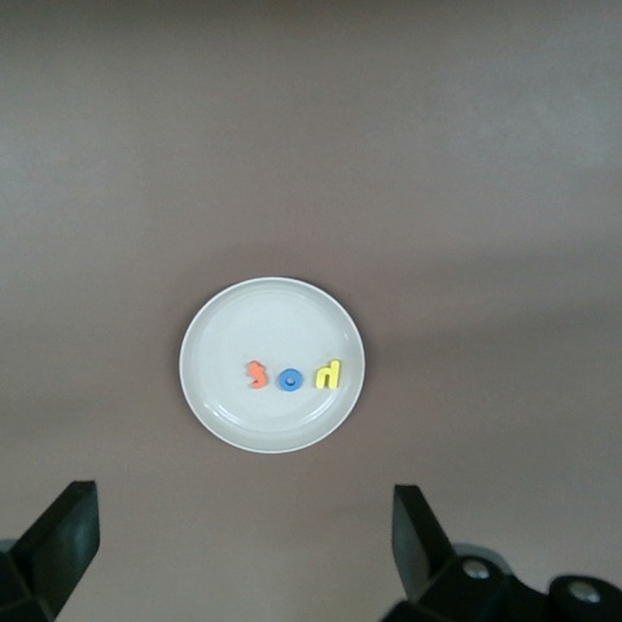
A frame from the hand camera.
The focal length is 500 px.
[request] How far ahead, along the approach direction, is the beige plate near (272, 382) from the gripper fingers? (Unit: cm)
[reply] 39.3 cm
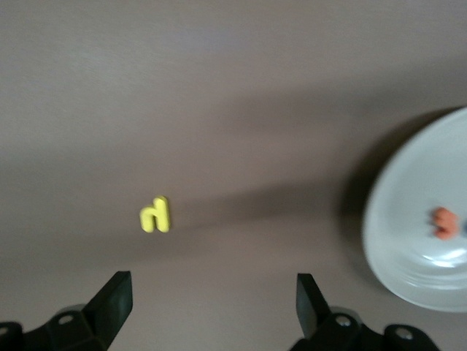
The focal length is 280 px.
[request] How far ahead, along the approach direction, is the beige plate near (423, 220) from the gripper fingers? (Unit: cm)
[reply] 9.8 cm
